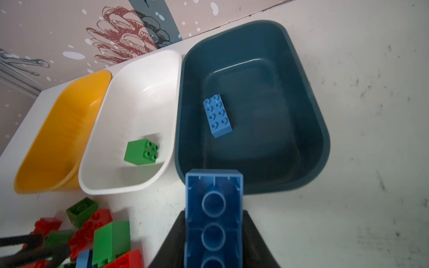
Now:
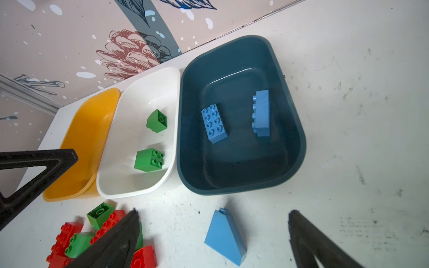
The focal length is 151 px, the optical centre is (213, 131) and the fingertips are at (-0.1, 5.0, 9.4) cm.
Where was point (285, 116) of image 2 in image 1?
[300, 111]
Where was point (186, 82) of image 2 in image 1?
[188, 68]
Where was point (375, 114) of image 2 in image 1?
[397, 116]
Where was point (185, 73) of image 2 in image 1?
[187, 57]
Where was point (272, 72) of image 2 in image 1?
[285, 63]
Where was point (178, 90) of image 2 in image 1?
[178, 76]
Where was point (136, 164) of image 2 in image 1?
[127, 156]
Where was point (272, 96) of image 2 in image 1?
[284, 90]
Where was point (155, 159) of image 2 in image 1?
[148, 152]
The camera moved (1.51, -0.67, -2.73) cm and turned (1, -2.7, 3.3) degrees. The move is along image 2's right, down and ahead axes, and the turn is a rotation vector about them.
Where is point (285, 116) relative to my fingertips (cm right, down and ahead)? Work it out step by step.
Same point in image 1: (300, 111)
Lens distortion: small
Corrected for the turn = (300, 111) rotated by (-1, 2.7, -3.3) degrees = (308, 108)
Parallax in x = 308 - 285 = 23 px
Pixels from centre = 308 - 213 = 95 px
Depth = (focal length * move right - pixels from centre * move ahead) / parallax = (151 * 1.51 - 95 * (-2.73)) / 23 = (228.01 - (-259.35)) / 23 = 487.36 / 23 = 21.2 cm
Right of the camera = (x - centre x) * depth / focal length = (285 - 213) * 21.2 / 151 = 10.1 cm
Down from the camera = (y - centre y) * depth / focal length = (116 - 131) * 21.2 / 151 = -2.1 cm
From the fingertips = (right, down, depth) - fingertips = (10.1, -2.1, 21.2) - (-0.1, 5.0, 9.4) = (10.2, -7.1, 11.8) cm
Between the fingers? no
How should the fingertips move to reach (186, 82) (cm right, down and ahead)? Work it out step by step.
Same point in image 1: (188, 68)
Lens distortion: small
Corrected for the turn = (188, 68) rotated by (-1, 2.7, -3.3) degrees = (192, 73)
Parallax in y = 73 - 82 = -9 px, too small to triangulate
Estimated depth ~ 29.1 cm
Right of the camera ~ -5.2 cm
Down from the camera ~ -8.8 cm
From the fingertips = (right, down, depth) - fingertips = (-5.2, -8.8, 29.1) - (-0.1, 5.0, 9.4) = (-5.1, -13.8, 19.7) cm
Between the fingers? no
